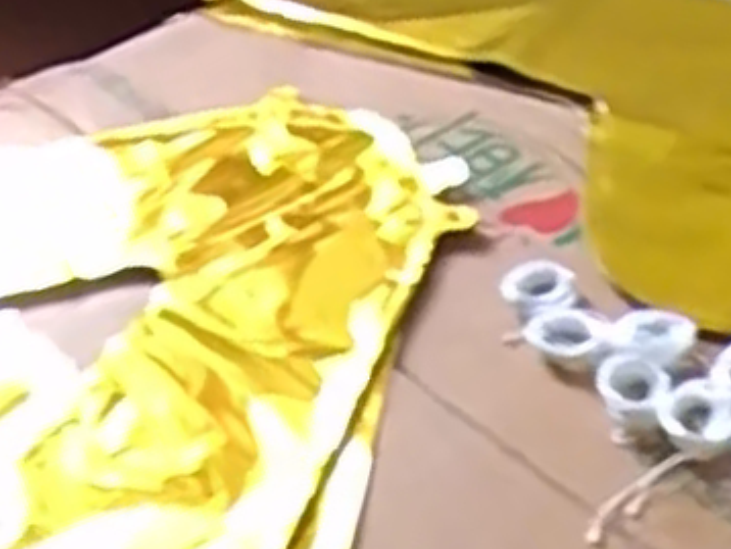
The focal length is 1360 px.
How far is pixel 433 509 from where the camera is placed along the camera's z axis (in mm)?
455

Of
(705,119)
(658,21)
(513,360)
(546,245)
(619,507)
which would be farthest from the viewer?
(658,21)

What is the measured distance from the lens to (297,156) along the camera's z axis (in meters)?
0.619

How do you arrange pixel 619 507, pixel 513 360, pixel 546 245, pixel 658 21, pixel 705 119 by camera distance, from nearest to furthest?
pixel 619 507 → pixel 513 360 → pixel 546 245 → pixel 705 119 → pixel 658 21

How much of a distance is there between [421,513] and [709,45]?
1.115 feet

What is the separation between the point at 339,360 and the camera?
1.647ft

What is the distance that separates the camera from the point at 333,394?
0.488m

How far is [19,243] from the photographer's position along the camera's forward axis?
0.560m

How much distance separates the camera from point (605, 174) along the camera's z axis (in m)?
0.607

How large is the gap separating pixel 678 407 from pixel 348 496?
0.120 metres

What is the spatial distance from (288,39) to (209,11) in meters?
0.063

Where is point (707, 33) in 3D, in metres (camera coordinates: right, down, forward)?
(0.173, -0.121, 0.699)

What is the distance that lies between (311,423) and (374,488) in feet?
0.110

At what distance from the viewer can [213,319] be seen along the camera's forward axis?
52.4cm

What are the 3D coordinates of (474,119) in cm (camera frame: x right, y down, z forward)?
(5.2, -7.4, 65.2)

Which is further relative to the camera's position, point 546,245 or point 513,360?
point 546,245

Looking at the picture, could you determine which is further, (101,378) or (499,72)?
(499,72)

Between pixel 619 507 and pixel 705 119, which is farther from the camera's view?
pixel 705 119

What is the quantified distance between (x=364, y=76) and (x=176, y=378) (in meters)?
0.240

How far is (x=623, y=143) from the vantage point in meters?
0.627

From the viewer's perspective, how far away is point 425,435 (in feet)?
1.588

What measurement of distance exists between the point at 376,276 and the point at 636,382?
11.1cm

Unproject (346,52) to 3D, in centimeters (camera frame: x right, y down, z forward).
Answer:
(-1.0, -11.3, 69.5)
